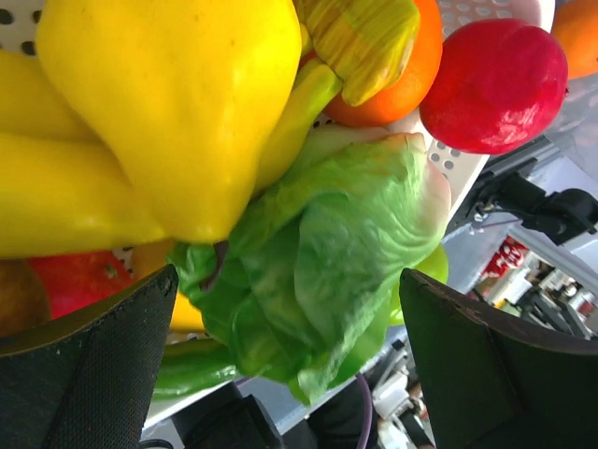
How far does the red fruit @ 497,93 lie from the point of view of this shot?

around 18.3 centimetres

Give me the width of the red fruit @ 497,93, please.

around 6.7 centimetres

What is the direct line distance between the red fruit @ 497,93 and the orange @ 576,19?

around 26.7 centimetres

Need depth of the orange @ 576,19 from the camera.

around 34.8 centimetres

